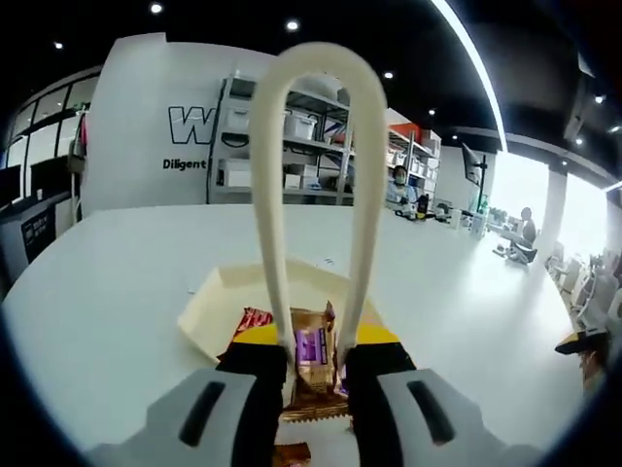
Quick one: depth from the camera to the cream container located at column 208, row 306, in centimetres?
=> It's roughly 19.4 cm from the lens.
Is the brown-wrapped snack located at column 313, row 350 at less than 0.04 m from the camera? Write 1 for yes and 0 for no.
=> 0
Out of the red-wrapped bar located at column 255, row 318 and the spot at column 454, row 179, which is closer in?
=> The red-wrapped bar located at column 255, row 318 is closer.
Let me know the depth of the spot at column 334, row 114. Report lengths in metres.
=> It's 2.521 m away.
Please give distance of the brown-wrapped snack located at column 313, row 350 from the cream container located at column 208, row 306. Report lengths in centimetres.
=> I'd say 15.0 cm.
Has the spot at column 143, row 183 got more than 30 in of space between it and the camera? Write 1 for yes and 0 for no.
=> 1
